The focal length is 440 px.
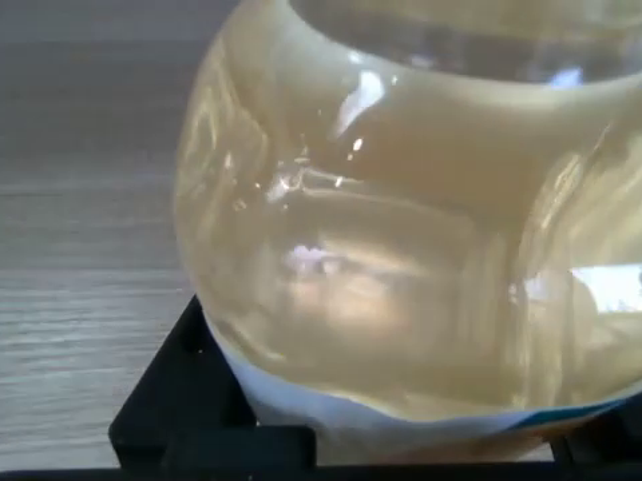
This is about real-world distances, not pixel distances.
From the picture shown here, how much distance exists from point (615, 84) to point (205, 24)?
260mm

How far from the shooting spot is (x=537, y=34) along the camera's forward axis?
0.825 feet

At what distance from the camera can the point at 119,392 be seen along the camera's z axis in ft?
0.64

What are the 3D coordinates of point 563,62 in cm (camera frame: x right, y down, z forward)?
(14.5, -10.7, 24.8)

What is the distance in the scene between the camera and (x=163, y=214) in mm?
231

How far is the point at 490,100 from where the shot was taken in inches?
9.38

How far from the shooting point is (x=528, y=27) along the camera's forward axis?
9.93 inches

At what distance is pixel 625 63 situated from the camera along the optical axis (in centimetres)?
25.0

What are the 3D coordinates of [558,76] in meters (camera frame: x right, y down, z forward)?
(0.140, -0.097, 0.245)

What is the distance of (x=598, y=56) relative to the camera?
249 millimetres

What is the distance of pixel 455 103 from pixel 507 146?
0.125 ft

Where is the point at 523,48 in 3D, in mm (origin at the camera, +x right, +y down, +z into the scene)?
(122, -115, 250)

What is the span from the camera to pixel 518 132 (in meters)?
0.23

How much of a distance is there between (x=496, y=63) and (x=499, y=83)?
15 mm

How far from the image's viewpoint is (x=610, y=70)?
248mm
